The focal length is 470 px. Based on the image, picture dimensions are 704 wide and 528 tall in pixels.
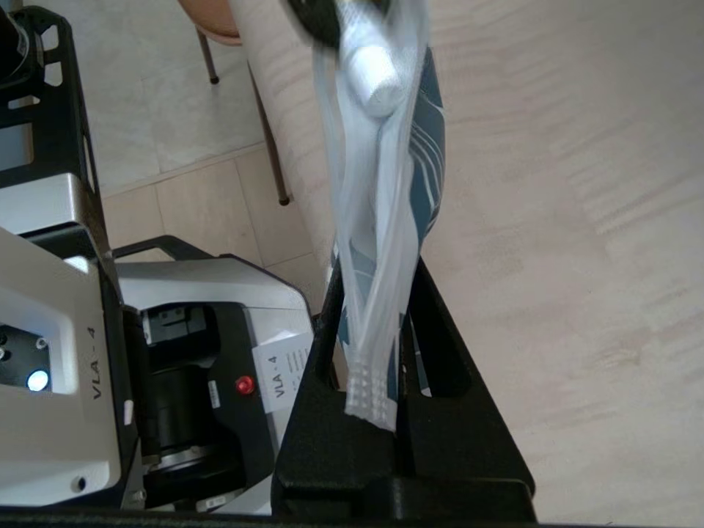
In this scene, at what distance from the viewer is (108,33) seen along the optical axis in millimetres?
1322

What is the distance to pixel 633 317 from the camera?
220 mm

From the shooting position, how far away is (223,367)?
73.6cm

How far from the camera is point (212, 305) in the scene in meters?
0.782

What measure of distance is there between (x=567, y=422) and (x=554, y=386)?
0.016 meters

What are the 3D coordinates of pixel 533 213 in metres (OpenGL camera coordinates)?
(0.091, 0.026, -0.238)

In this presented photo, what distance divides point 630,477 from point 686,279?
0.095m

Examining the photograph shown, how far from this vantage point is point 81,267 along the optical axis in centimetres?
40.9

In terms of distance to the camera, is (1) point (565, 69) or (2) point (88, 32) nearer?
(1) point (565, 69)

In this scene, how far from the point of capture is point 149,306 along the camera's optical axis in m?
0.786

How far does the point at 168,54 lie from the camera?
1.278m

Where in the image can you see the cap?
[379,81]

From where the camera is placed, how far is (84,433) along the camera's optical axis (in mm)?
336

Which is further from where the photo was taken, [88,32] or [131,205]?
[88,32]

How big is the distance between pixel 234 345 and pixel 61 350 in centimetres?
39.9

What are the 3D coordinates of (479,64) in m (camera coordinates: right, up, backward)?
(0.072, 0.113, -0.268)

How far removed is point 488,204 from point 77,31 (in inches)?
60.67

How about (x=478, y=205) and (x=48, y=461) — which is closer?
(x=478, y=205)
